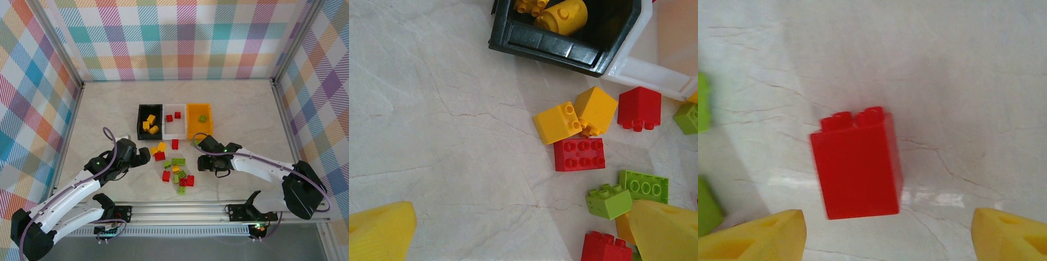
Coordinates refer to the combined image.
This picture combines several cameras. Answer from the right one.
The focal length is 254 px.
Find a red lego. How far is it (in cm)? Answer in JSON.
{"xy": [857, 162], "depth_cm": 10.4}
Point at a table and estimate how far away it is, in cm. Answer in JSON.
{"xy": [989, 68], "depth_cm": 11.7}
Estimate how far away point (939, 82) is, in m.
0.121
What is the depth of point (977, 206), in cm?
13.0
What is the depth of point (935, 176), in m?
0.130
